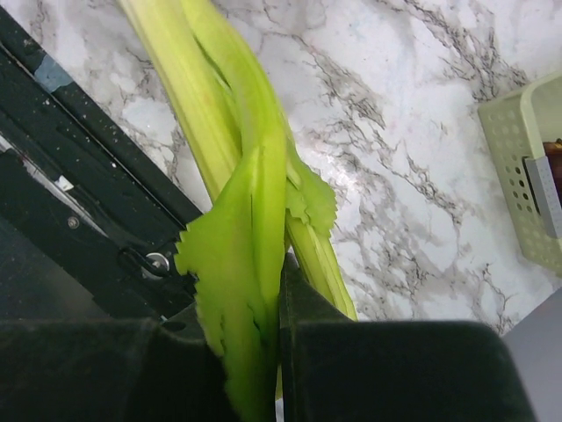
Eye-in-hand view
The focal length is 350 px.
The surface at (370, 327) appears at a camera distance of 3.3 centimetres.
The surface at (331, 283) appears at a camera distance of 12.3 centimetres.
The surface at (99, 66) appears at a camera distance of 34.3 centimetres.
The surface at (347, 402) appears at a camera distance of 2.9 centimetres.
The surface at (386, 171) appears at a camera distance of 38.0 centimetres.
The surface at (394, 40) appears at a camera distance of 35.9 centimetres.
